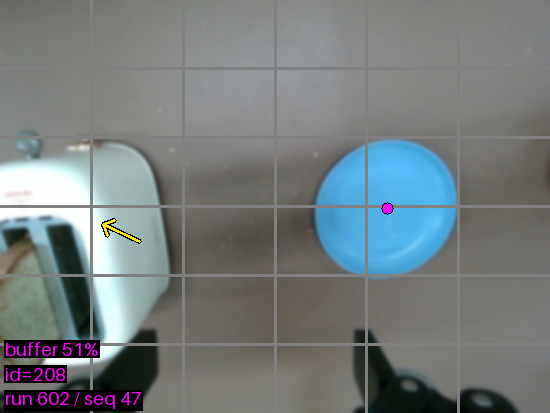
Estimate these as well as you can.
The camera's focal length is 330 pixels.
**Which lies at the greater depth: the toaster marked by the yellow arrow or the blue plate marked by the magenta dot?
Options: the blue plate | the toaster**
the blue plate

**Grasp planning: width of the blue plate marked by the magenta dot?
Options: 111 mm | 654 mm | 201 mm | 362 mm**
201 mm

